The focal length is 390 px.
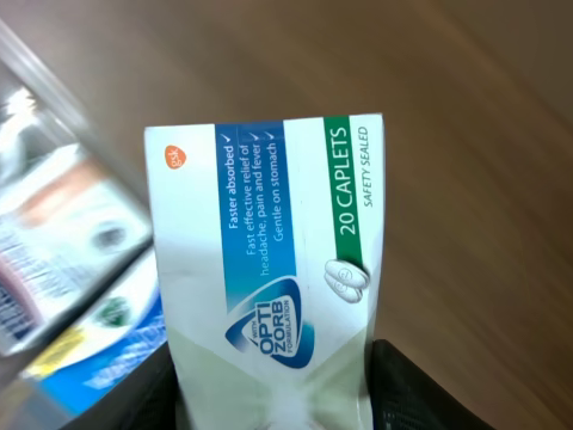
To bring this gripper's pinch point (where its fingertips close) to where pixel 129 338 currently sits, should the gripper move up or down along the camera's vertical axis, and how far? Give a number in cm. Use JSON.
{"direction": "down", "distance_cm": 4.1}

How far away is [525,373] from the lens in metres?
0.335

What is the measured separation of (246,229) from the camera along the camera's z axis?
0.237 ft

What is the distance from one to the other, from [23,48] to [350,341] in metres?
0.340

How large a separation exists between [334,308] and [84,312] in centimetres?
21.5

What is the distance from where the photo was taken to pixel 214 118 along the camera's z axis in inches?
12.44

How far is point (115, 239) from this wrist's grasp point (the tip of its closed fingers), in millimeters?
185

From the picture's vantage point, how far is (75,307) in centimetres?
23.4

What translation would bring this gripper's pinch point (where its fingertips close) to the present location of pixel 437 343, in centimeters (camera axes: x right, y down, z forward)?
(12.6, 7.2, 22.7)

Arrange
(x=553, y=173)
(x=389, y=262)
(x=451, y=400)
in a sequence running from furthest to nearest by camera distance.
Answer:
(x=553, y=173)
(x=389, y=262)
(x=451, y=400)

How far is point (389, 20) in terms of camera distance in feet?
1.232

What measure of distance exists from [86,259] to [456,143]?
0.326 m

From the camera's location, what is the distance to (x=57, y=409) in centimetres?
23.1

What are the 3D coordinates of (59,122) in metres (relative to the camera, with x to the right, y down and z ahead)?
(-0.170, -0.069, 0.288)

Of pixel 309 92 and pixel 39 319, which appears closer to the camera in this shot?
pixel 39 319

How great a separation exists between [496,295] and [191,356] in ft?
1.116

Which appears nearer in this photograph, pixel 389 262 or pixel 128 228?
pixel 128 228

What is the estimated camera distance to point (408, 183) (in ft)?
1.133

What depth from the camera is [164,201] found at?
73 millimetres

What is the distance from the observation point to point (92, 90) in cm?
29.8

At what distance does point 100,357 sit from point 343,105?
270mm

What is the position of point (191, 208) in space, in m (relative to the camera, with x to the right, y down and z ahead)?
(-0.018, -0.001, 0.073)

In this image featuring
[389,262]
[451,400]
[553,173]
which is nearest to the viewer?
[451,400]

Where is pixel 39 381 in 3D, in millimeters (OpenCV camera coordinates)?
(-146, 98, 227)

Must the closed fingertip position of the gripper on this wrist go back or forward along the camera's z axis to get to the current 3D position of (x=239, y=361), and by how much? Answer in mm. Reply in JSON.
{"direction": "back", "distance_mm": 21}

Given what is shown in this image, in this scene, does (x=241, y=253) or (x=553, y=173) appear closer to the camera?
(x=241, y=253)

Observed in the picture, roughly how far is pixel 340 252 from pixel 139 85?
0.288 metres
